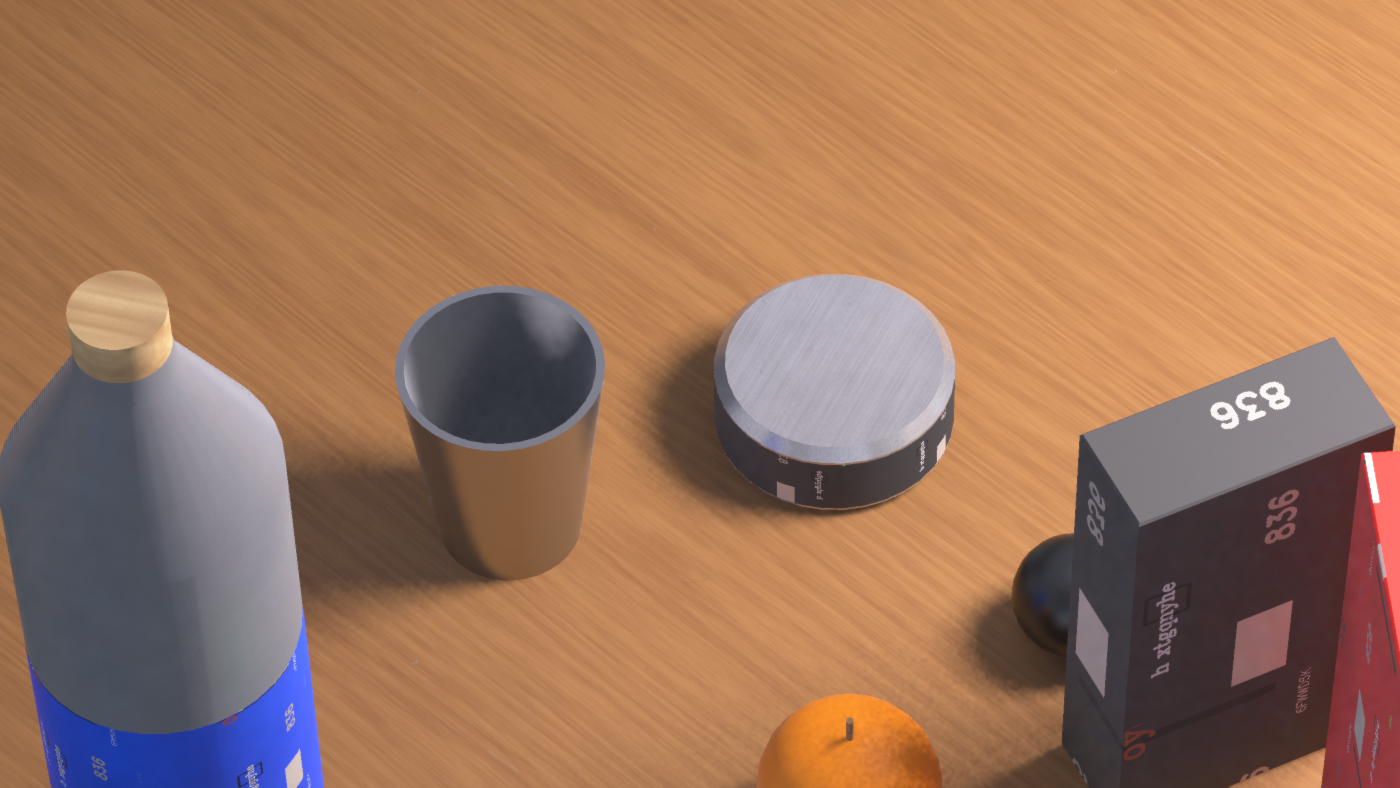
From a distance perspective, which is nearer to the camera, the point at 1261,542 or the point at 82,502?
the point at 82,502

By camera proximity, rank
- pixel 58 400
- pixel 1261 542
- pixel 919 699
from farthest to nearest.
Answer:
pixel 919 699, pixel 1261 542, pixel 58 400

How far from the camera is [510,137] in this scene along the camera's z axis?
7.150 ft

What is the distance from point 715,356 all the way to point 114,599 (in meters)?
0.36

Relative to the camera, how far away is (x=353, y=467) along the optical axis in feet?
6.84

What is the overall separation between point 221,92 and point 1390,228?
1.430 ft

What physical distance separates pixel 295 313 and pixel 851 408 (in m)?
0.22

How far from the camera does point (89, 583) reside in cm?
177.0

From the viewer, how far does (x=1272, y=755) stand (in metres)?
1.99

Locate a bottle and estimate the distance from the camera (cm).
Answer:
(156, 563), 176.5 cm

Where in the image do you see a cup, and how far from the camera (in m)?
[503,424], 2.066 m

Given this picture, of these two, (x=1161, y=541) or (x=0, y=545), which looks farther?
(x=0, y=545)

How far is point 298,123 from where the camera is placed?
7.169 ft

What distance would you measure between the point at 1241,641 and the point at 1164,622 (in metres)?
0.04

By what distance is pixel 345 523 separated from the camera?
2.07 m

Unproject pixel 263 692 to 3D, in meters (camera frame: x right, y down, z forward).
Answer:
(-0.136, 0.093, 1.837)

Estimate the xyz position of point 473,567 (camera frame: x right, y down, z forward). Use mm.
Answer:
(-79, 61, 2053)

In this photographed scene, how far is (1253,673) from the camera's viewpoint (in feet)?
6.39

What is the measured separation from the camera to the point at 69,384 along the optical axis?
1752 millimetres
